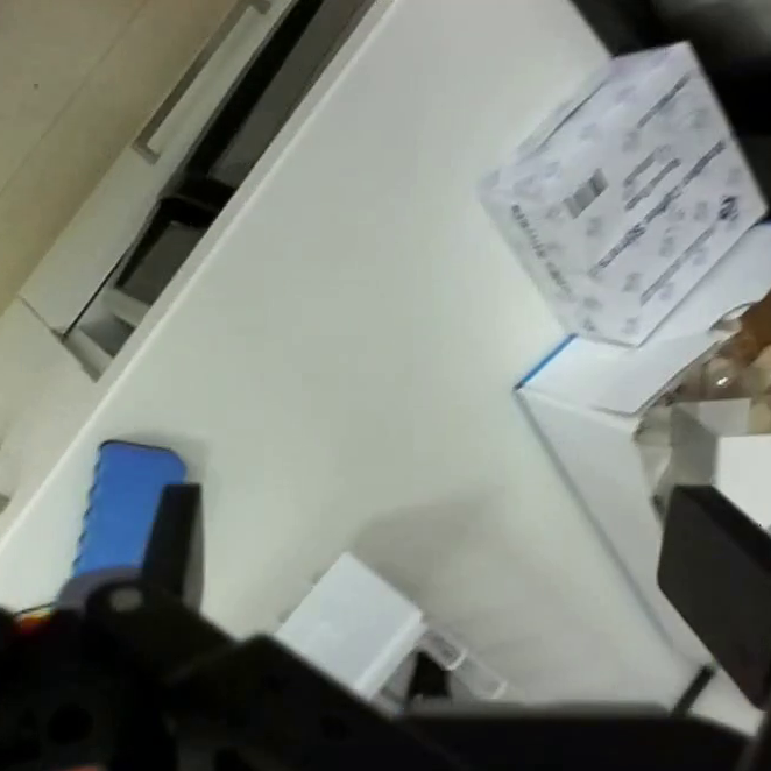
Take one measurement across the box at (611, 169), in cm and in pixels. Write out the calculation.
True span ≈ 15.4 cm
Edge pixels: (557, 110), (705, 271)
Span in pixels = sqrt((705 - 557)^2 + (271 - 110)^2) = 219 px
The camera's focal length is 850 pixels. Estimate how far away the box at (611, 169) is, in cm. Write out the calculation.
Distance from the camera = focal length * true span / span in pixels = 850 * 15.4 / 219 = 59.8 cm
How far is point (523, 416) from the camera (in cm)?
66.2
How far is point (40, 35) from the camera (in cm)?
129.3
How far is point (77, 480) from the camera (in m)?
0.537
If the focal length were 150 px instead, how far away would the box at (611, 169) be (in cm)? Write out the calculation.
Distance from the camera = focal length * true span / span in pixels = 150 * 15.4 / 219 = 10.5 cm
